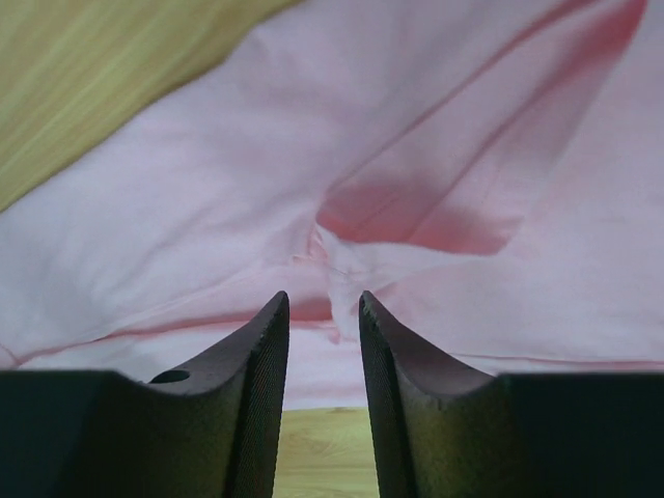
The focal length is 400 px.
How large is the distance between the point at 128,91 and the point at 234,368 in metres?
0.181

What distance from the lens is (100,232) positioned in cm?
26.5

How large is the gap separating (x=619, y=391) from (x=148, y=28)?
214 mm

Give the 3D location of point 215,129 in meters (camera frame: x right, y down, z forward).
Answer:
(-0.055, -0.058, 0.196)

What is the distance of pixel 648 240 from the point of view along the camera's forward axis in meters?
0.172

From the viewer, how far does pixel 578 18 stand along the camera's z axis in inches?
5.38

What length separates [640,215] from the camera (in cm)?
16.7

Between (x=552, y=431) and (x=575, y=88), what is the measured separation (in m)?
0.158

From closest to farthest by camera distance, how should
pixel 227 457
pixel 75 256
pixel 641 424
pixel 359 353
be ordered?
1. pixel 641 424
2. pixel 227 457
3. pixel 359 353
4. pixel 75 256

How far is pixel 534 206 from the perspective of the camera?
6.99 inches

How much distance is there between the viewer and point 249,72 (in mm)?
176

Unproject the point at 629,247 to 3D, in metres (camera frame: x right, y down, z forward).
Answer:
(0.134, 0.000, 0.176)

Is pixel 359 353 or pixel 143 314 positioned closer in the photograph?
pixel 359 353

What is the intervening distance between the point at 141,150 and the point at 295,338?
0.149m

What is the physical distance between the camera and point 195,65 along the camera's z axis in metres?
0.185

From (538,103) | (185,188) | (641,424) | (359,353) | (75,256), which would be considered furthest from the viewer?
(75,256)

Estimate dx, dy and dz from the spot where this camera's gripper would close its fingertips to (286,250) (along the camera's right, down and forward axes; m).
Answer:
(-0.022, -0.018, 0.078)

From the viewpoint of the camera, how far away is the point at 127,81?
0.199 metres

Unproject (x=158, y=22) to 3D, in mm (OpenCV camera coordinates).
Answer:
(-76, -101, 178)

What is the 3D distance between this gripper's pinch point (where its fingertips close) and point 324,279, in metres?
0.086

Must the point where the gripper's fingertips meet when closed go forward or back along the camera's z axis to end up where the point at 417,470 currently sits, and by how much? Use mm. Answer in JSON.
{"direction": "back", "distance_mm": 84}

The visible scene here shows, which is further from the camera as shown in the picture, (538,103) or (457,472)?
(538,103)

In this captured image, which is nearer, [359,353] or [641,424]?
[641,424]

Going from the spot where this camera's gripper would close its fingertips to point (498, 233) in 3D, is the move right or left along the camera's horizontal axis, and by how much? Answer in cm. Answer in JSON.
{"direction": "right", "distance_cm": 8.2}

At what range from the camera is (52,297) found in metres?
0.329

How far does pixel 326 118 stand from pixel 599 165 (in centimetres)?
11.5

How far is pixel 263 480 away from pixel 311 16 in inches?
6.26
